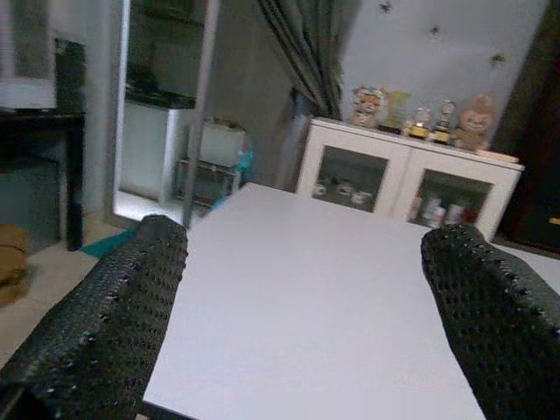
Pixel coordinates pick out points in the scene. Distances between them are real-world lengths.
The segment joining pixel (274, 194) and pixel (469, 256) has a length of 842 mm.
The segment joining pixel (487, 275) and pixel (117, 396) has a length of 77 mm.
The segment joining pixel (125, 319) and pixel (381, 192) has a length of 1365 mm.
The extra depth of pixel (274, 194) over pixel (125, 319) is 854 mm.
